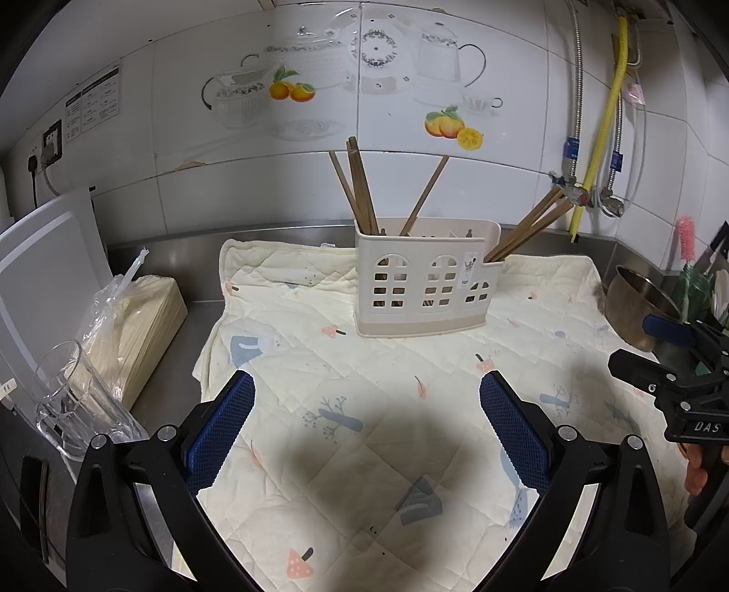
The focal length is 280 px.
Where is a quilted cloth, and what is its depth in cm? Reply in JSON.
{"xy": [368, 471], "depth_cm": 21.4}
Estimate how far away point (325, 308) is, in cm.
40.7
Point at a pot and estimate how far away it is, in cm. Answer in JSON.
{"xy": [241, 97], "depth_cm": 29.7}
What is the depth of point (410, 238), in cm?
29.1
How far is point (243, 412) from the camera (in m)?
0.094
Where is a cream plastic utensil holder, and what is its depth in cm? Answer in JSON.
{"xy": [426, 282], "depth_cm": 32.8}
